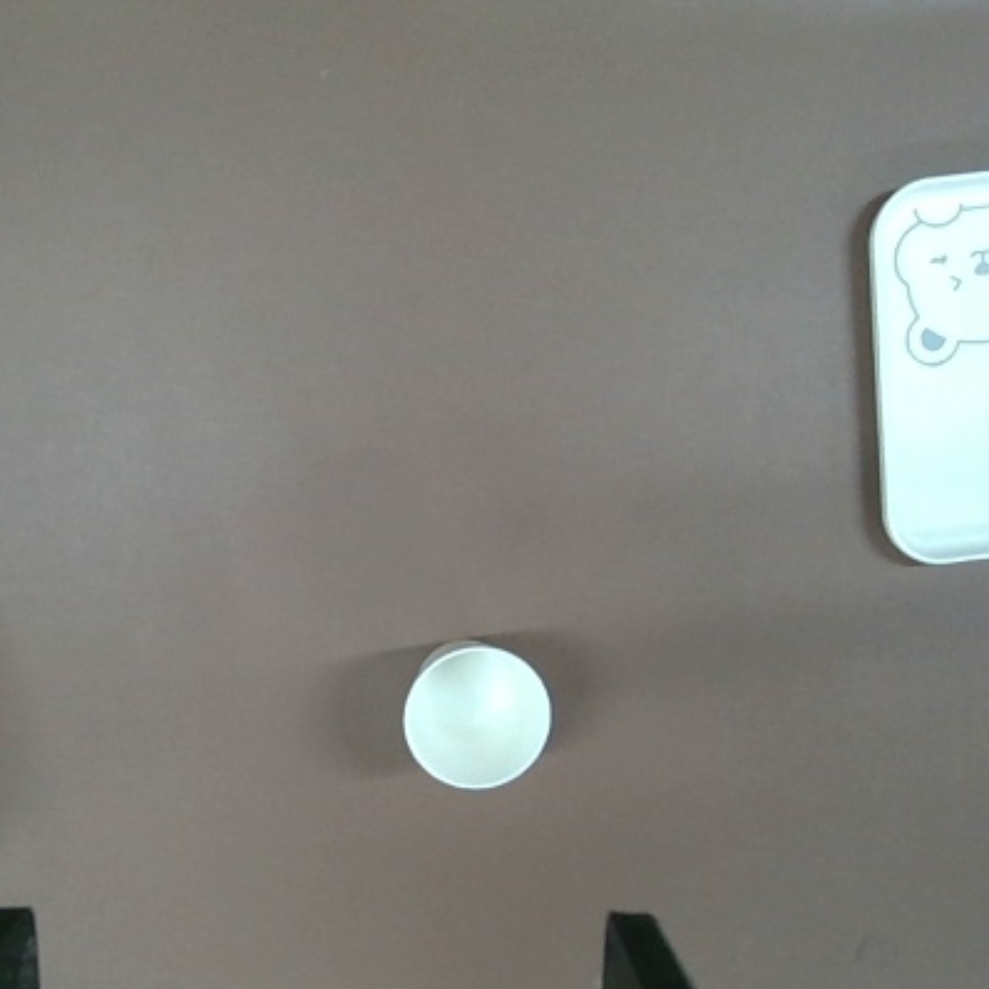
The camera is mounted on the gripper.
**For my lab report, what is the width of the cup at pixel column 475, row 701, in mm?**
77 mm.

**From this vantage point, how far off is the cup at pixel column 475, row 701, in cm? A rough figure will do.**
54 cm.

